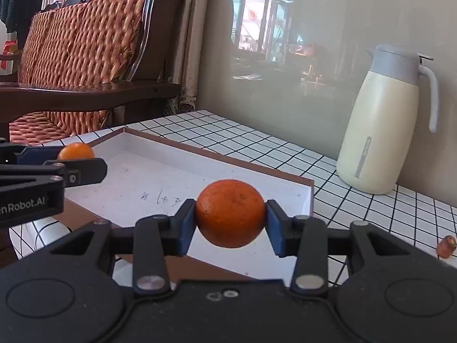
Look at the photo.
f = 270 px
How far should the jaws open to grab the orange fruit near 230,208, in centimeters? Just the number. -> 3.2
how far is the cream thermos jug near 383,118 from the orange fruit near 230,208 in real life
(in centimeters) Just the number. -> 39.9
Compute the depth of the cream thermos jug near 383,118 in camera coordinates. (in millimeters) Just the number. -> 413
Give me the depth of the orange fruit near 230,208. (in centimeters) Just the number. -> 11.9
